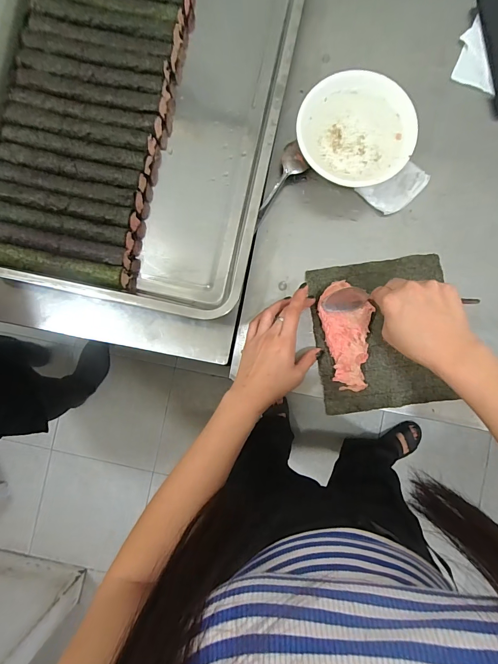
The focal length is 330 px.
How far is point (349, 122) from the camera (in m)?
0.41
